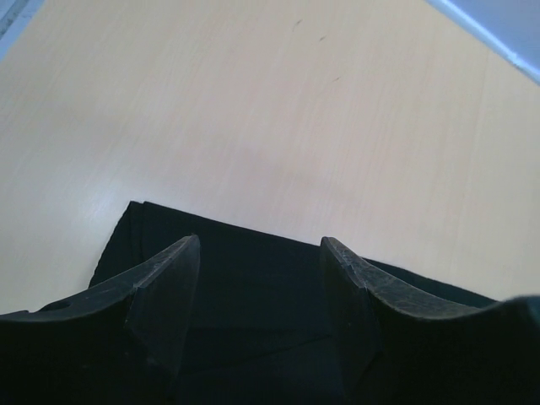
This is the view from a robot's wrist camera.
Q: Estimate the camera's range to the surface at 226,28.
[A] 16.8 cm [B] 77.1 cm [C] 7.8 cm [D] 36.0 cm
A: D
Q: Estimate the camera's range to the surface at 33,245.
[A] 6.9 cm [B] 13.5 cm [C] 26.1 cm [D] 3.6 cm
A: C
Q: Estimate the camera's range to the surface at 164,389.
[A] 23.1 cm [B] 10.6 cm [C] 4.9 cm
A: B
